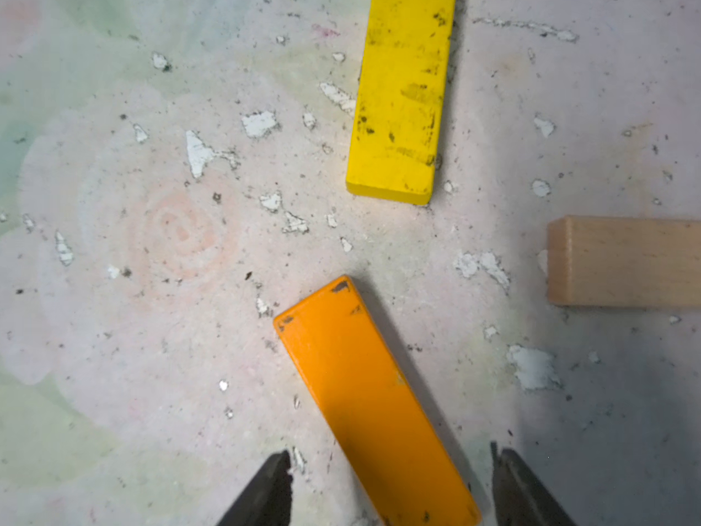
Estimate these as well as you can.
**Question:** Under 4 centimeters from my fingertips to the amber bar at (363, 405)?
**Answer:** Yes

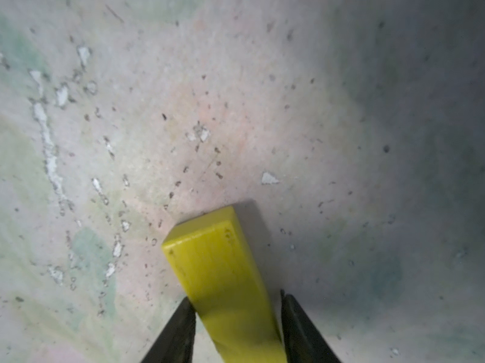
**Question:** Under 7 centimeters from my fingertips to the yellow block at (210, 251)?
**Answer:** Yes

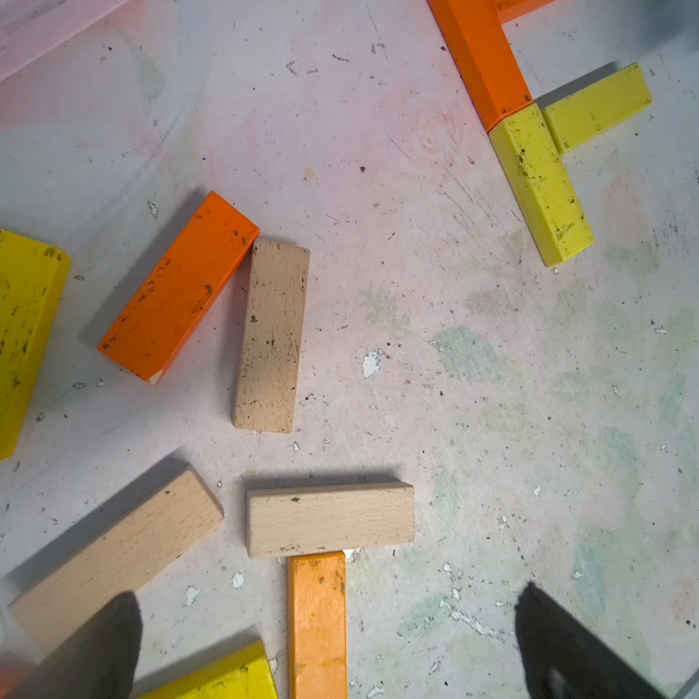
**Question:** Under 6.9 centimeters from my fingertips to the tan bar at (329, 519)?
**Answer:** No

